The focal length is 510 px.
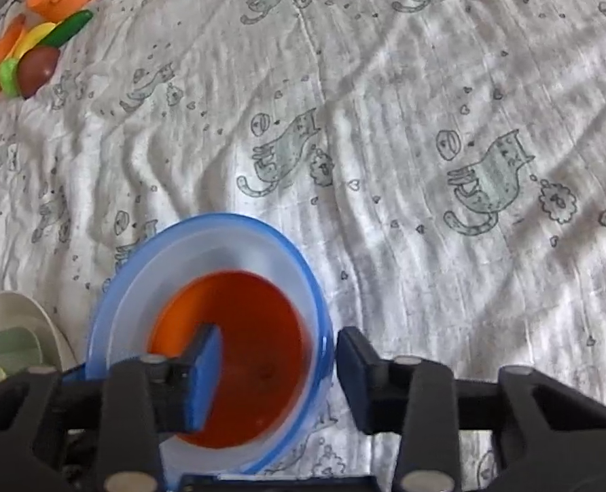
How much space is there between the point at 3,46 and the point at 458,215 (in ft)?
1.803

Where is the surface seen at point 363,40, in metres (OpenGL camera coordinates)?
(0.033, 0.109, -0.253)

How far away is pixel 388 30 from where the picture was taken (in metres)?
0.248

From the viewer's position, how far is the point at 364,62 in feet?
0.808

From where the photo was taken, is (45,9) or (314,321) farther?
(45,9)

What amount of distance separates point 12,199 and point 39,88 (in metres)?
0.119

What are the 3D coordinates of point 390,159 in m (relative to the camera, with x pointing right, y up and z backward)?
(0.039, 0.038, -0.219)

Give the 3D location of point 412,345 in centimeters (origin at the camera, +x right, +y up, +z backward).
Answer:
(4.1, -3.7, -18.4)

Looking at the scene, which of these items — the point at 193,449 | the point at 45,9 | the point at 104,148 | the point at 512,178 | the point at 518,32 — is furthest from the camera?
the point at 45,9

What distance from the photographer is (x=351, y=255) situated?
0.687 ft

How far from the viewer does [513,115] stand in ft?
0.655

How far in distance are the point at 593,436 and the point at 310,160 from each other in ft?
0.632

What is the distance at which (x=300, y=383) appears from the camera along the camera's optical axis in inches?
5.51

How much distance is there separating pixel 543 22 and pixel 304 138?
0.438ft

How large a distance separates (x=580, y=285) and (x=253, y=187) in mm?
155

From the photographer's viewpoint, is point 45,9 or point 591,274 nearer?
point 591,274

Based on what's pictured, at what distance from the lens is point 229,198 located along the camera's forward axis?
24.6 cm

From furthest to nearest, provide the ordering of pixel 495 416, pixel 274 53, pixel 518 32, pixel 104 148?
1. pixel 104 148
2. pixel 274 53
3. pixel 518 32
4. pixel 495 416

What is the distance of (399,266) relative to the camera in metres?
0.197

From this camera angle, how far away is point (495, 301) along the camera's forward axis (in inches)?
6.93

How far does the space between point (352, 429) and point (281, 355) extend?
0.188 feet

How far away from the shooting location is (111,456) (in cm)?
6.2

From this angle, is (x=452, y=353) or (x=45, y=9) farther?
(x=45, y=9)
